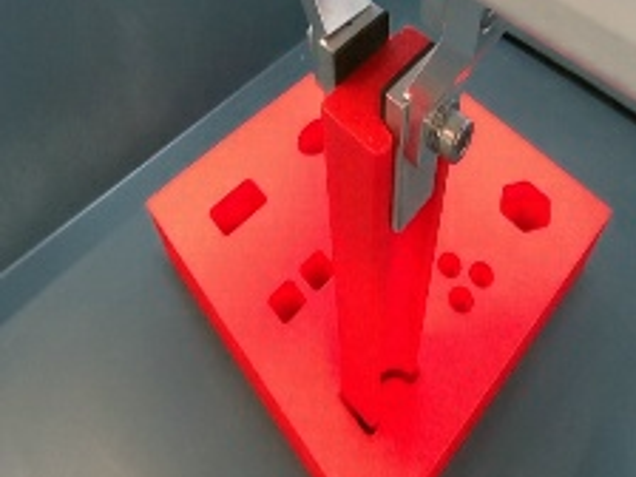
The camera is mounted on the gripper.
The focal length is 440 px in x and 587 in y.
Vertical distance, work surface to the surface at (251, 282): 1.9 inches
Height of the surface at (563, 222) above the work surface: 1.9 inches
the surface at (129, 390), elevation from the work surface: 0.0 inches
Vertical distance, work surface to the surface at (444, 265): 1.6 inches
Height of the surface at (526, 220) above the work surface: 1.0 inches
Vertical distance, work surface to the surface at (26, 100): 2.8 inches
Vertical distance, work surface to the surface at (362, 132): 7.6 inches
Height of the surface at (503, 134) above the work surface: 1.9 inches
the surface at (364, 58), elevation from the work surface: 7.7 inches
